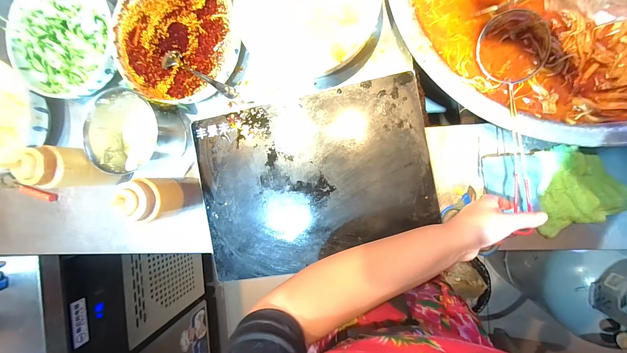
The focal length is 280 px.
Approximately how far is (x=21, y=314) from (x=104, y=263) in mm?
175

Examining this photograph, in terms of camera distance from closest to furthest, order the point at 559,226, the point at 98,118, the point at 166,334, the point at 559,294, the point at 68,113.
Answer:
the point at 559,226 → the point at 98,118 → the point at 68,113 → the point at 559,294 → the point at 166,334

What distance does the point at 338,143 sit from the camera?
1.526 ft

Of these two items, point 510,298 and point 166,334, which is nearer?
point 166,334

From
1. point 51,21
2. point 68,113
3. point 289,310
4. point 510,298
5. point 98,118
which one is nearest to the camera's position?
point 289,310

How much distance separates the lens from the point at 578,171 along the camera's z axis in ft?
1.369

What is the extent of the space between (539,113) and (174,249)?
3.675 ft

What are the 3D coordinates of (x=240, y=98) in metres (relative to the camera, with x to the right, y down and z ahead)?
(-0.137, -0.146, 0.525)

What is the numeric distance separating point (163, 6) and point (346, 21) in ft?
1.082

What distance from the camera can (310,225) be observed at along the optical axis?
1.561 ft

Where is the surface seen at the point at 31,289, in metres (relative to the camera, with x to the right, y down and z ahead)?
(-0.591, 0.237, 0.583)

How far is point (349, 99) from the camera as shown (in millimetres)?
461

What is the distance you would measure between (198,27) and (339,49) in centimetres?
25.5

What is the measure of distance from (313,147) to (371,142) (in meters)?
0.097

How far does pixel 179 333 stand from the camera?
101.8cm

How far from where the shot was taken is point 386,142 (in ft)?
1.474

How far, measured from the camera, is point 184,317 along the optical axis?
41.50 inches

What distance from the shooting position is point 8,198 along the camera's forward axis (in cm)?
60.4

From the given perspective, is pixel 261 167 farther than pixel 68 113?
No

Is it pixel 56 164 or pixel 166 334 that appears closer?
pixel 56 164

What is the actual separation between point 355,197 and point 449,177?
0.523 ft

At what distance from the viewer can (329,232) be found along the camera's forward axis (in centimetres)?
47.0

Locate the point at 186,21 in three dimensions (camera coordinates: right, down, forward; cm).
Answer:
(-22.1, -27.0, 48.6)
